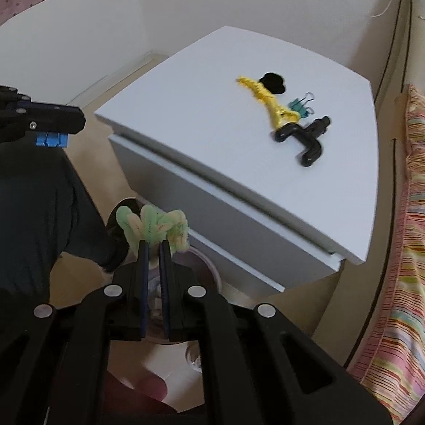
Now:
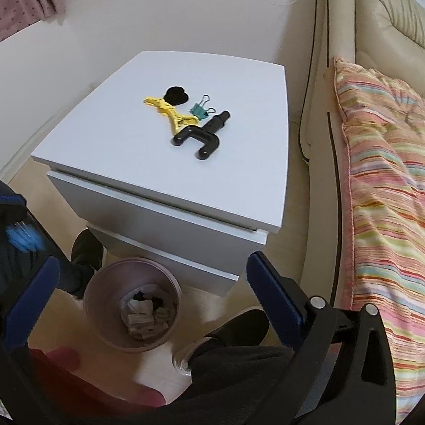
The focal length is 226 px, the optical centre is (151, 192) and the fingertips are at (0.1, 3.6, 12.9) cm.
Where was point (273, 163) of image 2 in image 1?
[365, 188]
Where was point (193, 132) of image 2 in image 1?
[297, 131]
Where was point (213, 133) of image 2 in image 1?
[315, 138]
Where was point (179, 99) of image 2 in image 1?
[277, 88]
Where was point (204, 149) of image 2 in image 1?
[308, 155]
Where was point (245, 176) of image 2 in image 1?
[342, 196]
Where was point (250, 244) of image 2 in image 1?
[322, 267]
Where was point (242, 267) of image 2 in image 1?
[297, 283]
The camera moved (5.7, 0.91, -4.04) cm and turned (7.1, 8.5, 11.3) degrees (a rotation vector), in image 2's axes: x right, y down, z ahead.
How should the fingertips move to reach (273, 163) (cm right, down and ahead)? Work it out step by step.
In image 1: (365, 188)
Lens distortion: too large to triangulate
Depth ≈ 22.7 cm
Right of the camera ≈ 13.9 cm
Down from the camera ≈ -3.3 cm
From the fingertips = (right, down, depth) - fingertips = (13.9, -3.3, 22.7) - (0.1, 3.6, 12.9) = (13.8, -6.9, 9.8) cm
Is that point where the fingertips would close? no
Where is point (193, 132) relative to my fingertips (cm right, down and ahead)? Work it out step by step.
In image 1: (297, 131)
Lens distortion: too large to triangulate
Depth ≈ 26.3 cm
Right of the camera ≈ 5.1 cm
Down from the camera ≈ -7.3 cm
From the fingertips = (right, down, depth) - fingertips = (5.1, -7.3, 26.3) - (0.1, 3.6, 12.9) = (5.0, -10.9, 13.4) cm
Is that point where the fingertips would close? no
